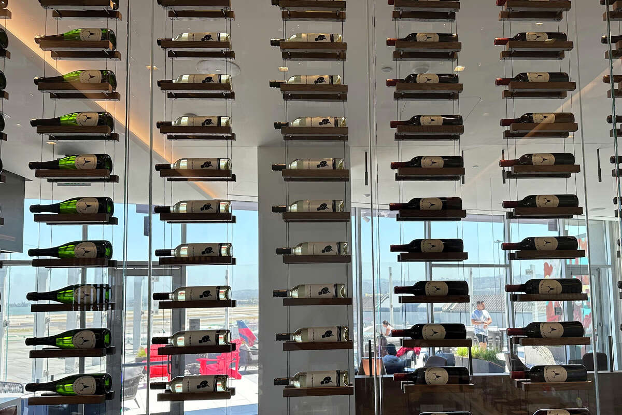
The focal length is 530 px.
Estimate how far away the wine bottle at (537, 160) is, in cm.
194.8
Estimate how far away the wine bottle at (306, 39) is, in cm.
198.9
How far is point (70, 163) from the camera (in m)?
1.848
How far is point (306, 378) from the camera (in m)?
1.870
